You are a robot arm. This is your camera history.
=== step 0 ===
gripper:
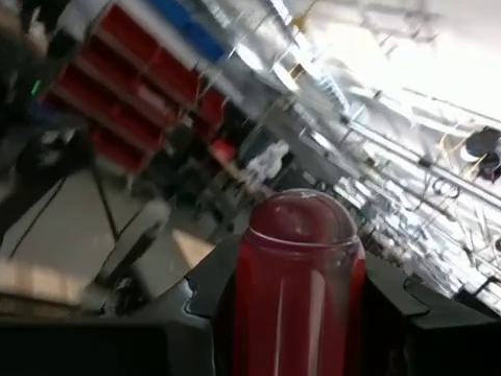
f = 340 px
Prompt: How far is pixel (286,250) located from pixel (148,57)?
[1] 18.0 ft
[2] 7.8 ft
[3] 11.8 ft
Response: 3

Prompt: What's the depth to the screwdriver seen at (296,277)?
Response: 0.2 ft

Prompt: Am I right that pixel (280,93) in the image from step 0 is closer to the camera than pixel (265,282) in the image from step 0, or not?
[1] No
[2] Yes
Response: 1

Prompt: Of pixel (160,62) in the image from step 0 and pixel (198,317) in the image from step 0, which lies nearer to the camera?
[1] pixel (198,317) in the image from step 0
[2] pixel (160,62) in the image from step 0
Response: 1

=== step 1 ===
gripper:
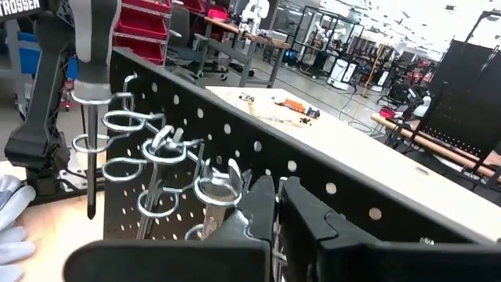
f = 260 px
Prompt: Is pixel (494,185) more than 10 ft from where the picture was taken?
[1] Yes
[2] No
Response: 2

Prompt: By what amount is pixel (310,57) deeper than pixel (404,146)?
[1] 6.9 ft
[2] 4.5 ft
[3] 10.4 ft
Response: 3

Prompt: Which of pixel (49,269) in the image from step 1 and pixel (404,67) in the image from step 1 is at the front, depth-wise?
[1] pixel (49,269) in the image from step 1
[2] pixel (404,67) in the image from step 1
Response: 1

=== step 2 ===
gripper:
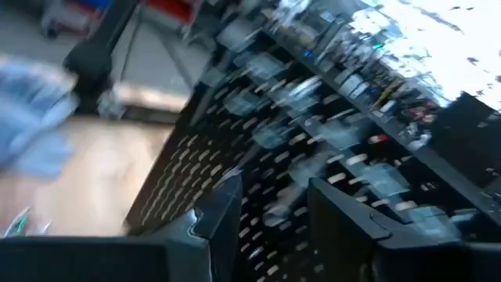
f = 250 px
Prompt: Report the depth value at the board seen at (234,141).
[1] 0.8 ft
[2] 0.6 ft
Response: 1

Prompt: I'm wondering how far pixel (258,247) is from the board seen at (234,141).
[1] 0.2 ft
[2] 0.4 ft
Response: 2

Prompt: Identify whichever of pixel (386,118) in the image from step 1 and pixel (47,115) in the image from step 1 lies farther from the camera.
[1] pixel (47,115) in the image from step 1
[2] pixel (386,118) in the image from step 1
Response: 2

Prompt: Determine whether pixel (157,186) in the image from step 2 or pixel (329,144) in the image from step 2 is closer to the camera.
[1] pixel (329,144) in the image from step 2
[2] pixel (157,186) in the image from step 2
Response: 1

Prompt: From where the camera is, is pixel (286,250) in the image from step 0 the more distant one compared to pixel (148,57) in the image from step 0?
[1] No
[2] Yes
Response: 1

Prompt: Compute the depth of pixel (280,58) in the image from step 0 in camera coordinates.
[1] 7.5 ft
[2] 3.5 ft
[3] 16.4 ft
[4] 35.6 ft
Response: 3

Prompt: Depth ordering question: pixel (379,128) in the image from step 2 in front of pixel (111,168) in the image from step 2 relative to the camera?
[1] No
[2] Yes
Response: 2

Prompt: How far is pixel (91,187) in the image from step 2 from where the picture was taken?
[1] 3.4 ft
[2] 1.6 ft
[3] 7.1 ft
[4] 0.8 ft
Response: 2

